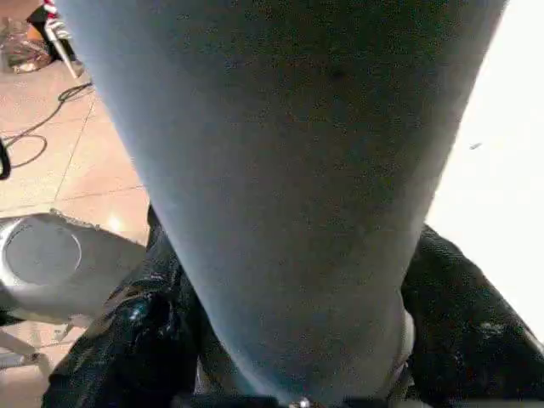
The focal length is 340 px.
The distance between the camera and the point at column 226, row 380 comes out to 8.5 cm.
